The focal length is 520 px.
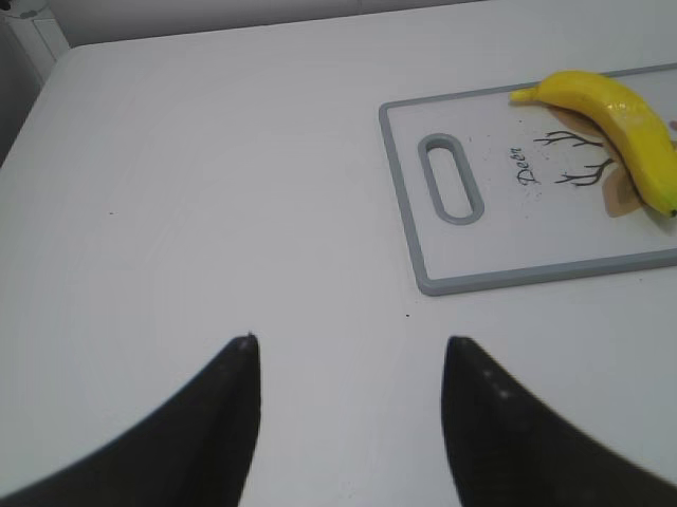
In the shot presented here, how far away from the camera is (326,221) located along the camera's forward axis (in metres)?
0.444

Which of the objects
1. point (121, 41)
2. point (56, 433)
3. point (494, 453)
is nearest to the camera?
point (494, 453)

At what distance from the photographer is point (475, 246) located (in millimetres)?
406

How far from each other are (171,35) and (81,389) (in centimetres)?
49.0

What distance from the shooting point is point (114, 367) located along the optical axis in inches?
14.87

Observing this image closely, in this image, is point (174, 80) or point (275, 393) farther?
point (174, 80)

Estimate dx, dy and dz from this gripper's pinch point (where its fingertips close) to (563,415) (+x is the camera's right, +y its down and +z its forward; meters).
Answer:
(0.136, 0.078, 0.207)

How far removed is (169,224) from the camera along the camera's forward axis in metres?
0.459

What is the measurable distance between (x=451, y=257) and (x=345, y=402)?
0.452ft

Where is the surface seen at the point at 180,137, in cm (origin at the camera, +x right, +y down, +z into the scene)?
(-16.5, -10.3, 53.3)

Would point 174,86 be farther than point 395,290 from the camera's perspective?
Yes

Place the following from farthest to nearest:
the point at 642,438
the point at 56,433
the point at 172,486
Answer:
the point at 56,433 → the point at 642,438 → the point at 172,486

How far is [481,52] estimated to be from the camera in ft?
1.883

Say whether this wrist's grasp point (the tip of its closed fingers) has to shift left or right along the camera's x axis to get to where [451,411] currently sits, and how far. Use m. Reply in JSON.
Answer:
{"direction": "right", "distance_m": 0.021}

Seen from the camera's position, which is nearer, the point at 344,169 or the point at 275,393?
the point at 275,393

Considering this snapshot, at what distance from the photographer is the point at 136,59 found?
2.085ft

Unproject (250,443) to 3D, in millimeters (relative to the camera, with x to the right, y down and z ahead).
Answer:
(-19, 43, 109)

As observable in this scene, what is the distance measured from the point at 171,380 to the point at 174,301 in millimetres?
66

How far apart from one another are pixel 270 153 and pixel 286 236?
0.107 metres

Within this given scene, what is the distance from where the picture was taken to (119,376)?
37.3 cm

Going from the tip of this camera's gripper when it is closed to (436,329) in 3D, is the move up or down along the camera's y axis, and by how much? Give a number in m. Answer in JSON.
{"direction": "down", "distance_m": 0.032}

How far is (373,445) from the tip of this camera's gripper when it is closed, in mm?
229

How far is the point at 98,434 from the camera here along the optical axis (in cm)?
34.7

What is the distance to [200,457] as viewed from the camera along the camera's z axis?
3.00 inches

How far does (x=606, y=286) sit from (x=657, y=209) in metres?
0.073

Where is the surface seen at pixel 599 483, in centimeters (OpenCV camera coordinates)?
(3.2, 3.1, 6.6)

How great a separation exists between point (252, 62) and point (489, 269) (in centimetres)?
38.1
